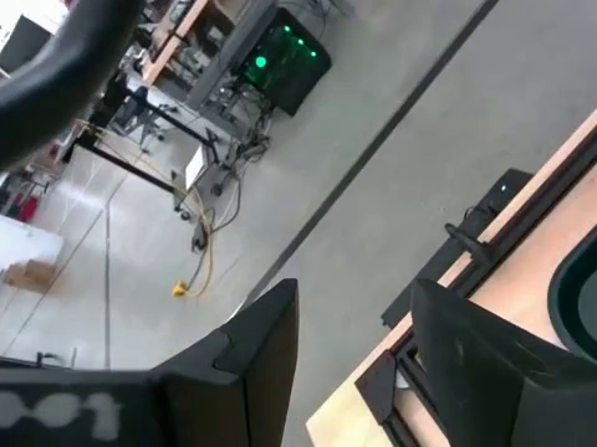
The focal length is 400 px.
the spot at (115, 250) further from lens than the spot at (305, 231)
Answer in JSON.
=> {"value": true}
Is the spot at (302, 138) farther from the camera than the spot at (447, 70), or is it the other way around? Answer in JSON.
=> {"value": "spot at (302, 138)"}
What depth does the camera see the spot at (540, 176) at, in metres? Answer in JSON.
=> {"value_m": 0.45}
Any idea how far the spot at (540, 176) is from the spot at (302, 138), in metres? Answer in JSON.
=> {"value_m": 2.14}
